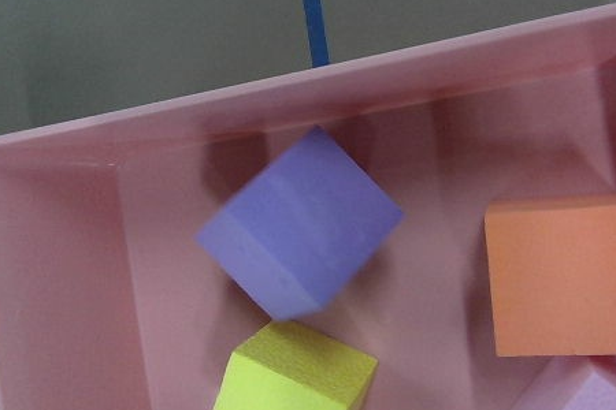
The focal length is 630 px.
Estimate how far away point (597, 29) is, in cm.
23.6
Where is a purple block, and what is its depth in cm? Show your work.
Pixel: (297, 231)
Edges: (242, 286), (362, 170)
Size in pixels = √((362 − 242)² + (286 − 170)²) = 167 px
Physical size ≈ 7.9 cm
Distance = focal length × physical size / size in pixels = 630 × 7.9 / 167 = 29.8 cm
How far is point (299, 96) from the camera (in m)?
0.274
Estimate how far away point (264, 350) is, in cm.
30.4
